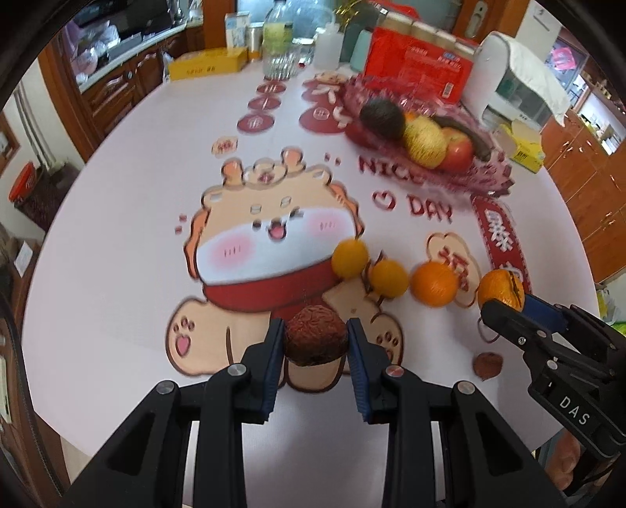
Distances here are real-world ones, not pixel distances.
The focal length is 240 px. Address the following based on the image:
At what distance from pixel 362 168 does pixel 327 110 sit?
15.0 centimetres

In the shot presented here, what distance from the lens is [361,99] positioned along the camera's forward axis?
294mm

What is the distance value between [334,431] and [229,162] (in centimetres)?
30.4

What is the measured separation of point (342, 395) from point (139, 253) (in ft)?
0.777

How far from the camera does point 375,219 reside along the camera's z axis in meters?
0.250

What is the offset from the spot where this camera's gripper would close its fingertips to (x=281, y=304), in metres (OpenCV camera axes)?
(-0.025, -0.001, 0.070)

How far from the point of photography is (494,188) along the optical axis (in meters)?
0.220

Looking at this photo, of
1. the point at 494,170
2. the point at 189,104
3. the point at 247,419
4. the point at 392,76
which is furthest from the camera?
the point at 392,76

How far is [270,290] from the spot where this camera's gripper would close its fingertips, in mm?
83

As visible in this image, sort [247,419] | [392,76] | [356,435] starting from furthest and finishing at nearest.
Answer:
[392,76]
[356,435]
[247,419]

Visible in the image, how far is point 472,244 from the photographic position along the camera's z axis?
0.840 ft

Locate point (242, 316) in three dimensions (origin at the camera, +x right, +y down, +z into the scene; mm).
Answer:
(-57, 43, 192)

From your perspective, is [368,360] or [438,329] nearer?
[368,360]

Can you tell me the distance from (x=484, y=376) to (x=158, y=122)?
0.580 m

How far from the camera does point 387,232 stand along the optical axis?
245 mm

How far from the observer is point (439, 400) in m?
0.062

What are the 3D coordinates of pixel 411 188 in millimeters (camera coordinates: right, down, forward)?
(129, -98, 280)

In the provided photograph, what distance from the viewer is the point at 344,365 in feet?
0.604

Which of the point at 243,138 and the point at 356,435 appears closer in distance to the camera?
the point at 356,435

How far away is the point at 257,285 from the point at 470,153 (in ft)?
1.067

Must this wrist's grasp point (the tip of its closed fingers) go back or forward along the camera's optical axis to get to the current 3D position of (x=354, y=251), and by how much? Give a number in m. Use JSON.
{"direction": "forward", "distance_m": 0.070}

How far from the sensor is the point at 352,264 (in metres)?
0.199

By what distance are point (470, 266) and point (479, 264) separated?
1.8 centimetres

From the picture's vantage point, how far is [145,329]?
0.573 ft

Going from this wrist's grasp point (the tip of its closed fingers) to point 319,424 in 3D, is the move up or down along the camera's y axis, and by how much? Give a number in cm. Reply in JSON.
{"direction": "down", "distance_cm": 9.3}

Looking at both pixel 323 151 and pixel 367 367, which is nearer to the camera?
pixel 367 367

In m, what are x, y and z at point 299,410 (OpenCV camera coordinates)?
(-0.010, 0.115, 0.165)
